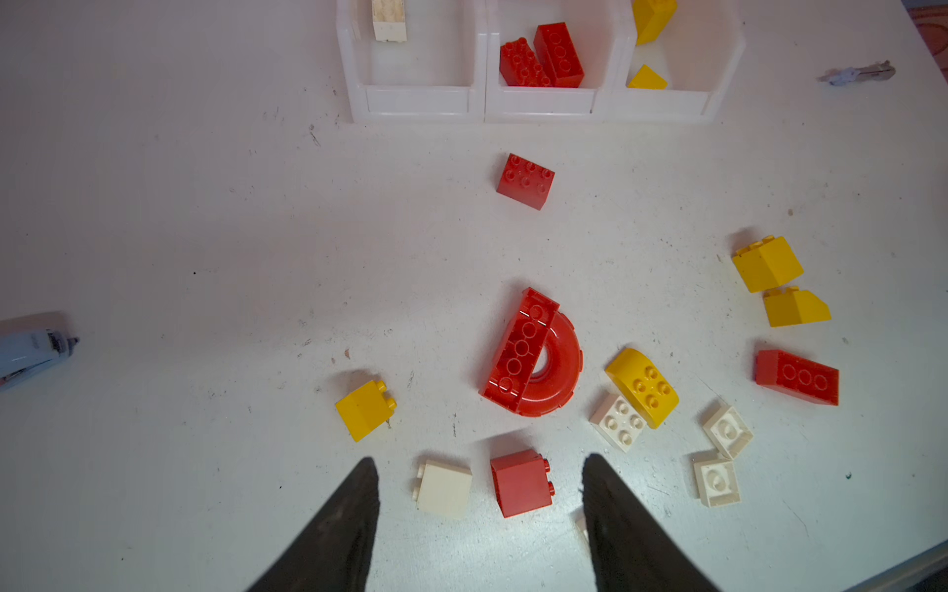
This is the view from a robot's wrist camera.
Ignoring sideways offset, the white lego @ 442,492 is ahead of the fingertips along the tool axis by 10.2 cm.
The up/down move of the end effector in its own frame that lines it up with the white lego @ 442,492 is 15.9 cm down.
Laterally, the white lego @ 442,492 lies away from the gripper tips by 2.6 cm left.
